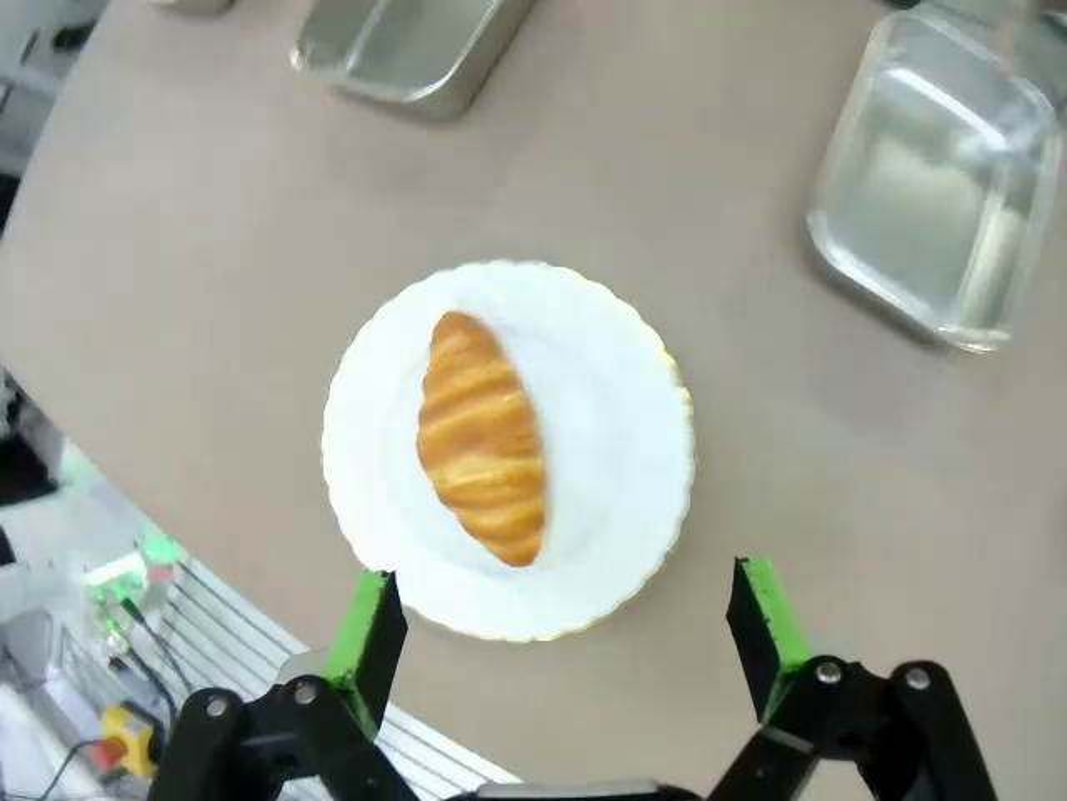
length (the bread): 0.136 metres
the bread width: 0.067 metres
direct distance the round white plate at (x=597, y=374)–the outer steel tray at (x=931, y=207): 0.236 metres
